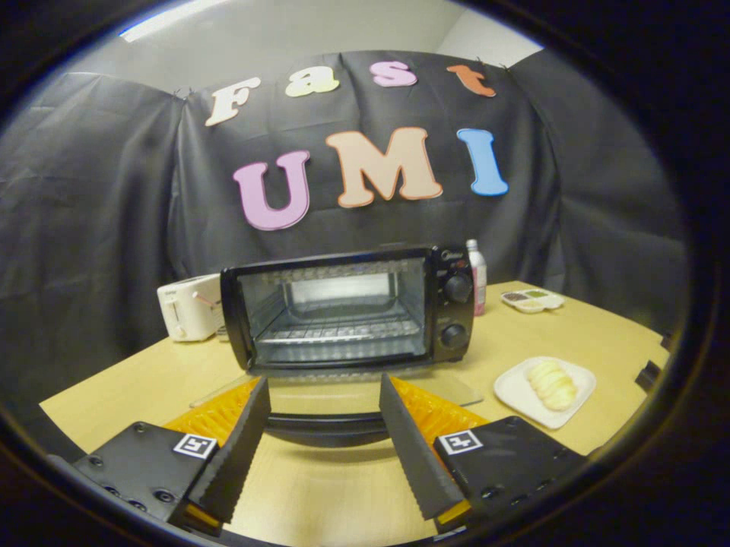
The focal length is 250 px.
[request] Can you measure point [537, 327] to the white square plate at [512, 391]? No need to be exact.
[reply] roughly 0.27 meters
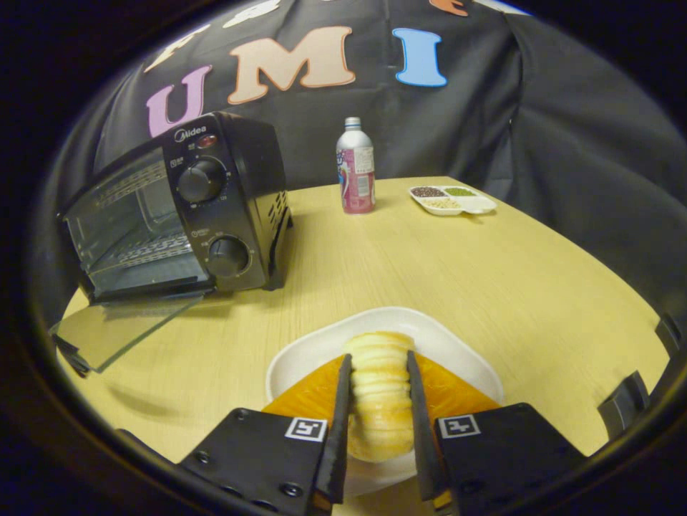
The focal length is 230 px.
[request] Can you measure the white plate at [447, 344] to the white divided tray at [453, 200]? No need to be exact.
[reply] roughly 0.36 meters
